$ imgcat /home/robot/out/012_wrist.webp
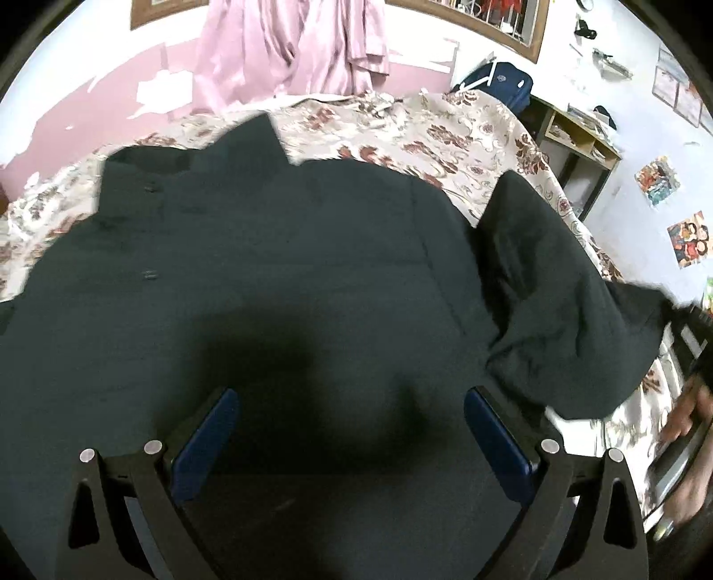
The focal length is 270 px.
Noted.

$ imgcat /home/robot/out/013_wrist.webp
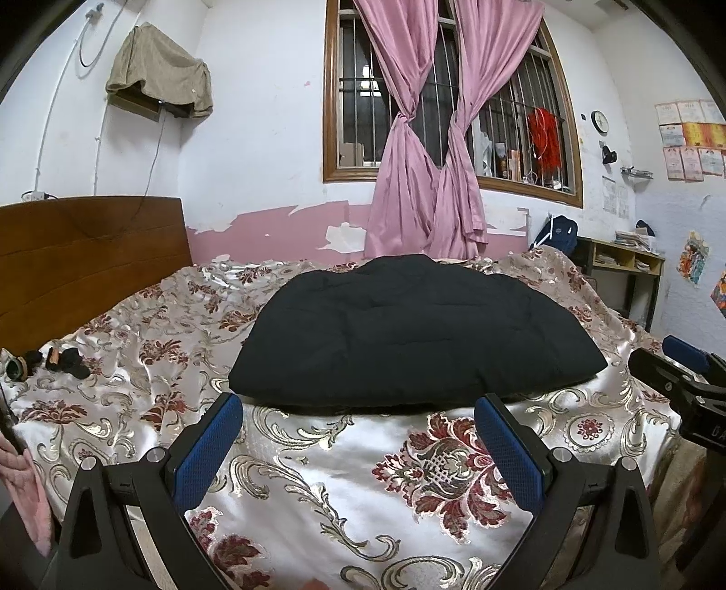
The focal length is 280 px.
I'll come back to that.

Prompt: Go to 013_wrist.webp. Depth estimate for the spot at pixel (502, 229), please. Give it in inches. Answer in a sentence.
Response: It's about 57.5 inches away.

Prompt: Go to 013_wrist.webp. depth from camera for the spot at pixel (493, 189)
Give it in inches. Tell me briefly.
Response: Close to 54.7 inches.

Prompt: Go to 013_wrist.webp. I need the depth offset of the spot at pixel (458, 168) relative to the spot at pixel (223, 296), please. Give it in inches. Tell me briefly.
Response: Roughly 12.4 inches farther from the camera.

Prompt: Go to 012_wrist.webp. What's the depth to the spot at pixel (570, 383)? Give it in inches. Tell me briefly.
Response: About 5.0 inches.

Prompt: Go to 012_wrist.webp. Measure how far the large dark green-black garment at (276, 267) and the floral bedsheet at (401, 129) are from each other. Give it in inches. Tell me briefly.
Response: Best guess: 26.4 inches.

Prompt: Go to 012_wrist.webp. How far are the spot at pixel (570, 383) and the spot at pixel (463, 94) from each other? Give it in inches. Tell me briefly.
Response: Looks like 41.1 inches.

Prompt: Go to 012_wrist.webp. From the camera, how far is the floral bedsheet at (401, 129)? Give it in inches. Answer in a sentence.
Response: I'd estimate 24.5 inches.

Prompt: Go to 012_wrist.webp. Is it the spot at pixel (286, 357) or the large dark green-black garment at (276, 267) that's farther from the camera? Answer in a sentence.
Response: I think the large dark green-black garment at (276, 267).

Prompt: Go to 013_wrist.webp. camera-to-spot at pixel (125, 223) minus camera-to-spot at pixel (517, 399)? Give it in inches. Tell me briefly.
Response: 21.2 inches more distance.

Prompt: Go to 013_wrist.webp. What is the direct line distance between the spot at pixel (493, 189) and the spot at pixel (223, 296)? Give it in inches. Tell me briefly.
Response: 60.1 inches

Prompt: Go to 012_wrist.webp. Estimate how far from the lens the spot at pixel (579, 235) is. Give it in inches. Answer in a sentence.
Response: It's roughly 17.8 inches from the lens.

